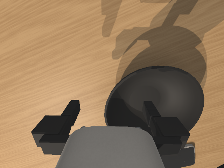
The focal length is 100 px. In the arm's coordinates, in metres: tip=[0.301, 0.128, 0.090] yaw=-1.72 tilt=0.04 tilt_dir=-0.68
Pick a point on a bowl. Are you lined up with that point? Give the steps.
Bowl: at (158, 89)
Going straight down, the gripper lands at: (110, 93)
Gap right in the image ≈ 0.087 m
Gap up in the image ≈ -0.013 m (as if seen from straight overhead; perspective puts the point's pixel above the landing spot)
Image right, in the arm's axes = (cos(yaw), sin(yaw)) = (cos(-1.72), sin(-1.72)) = (-0.149, -0.989)
Image up, in the arm's axes = (-sin(yaw), cos(yaw)) = (0.989, -0.149)
Move = gap right · image right + gap up · image up = 0.087 · (-0.149, -0.989) + (-0.013) · (0.989, -0.149) = (-0.026, -0.084) m
Target = tip + move = (0.301, 0.128) + (-0.026, -0.084) = (0.275, 0.044) m
Length of the move = √((-0.026)² + (-0.084)²) = 0.088 m
Lined up (within 0.02 m)? 0.088 ≥ 0.02, so no
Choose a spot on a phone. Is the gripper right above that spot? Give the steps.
Phone: at (182, 158)
Going straight down, the gripper lands at: (110, 93)
Gap right in the image ≈ 0.180 m
Gap up in the image ≈ -0.200 m
Image right, in the arm's axes = (cos(yaw), sin(yaw)) = (cos(-1.72), sin(-1.72)) = (-0.149, -0.989)
Image up, in the arm's axes = (-sin(yaw), cos(yaw)) = (0.989, -0.149)
Move = gap right · image right + gap up · image up = 0.180 · (-0.149, -0.989) + (-0.200) · (0.989, -0.149) = (-0.225, -0.148) m
Target = tip + move = (0.301, 0.128) + (-0.225, -0.148) = (0.076, -0.020) m
Length of the move = √((-0.225)² + (-0.148)²) = 0.269 m
Lined up (within 0.02 m)? 0.269 ≥ 0.02, so no
